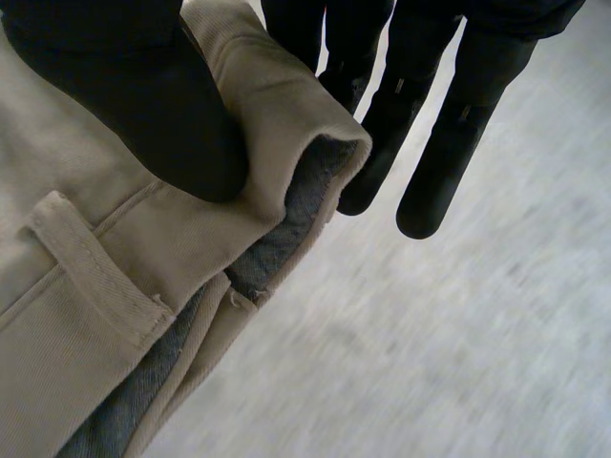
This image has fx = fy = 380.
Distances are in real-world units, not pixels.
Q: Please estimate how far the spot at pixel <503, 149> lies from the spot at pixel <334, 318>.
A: 47.1 cm
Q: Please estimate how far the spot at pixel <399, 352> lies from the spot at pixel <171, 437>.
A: 32.8 cm
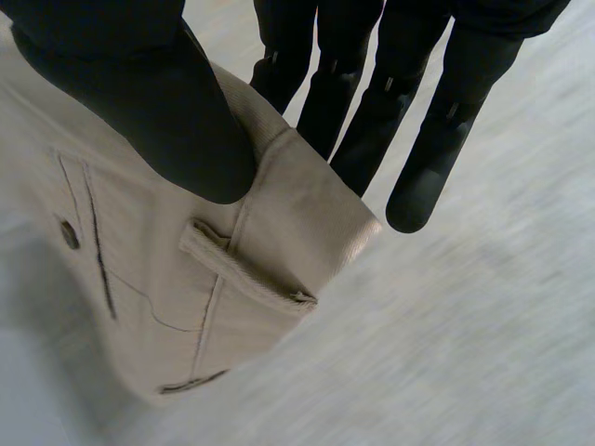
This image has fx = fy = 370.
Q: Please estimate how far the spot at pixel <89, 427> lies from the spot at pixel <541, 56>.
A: 88.9 cm
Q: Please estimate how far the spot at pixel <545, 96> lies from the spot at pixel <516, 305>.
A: 35.4 cm
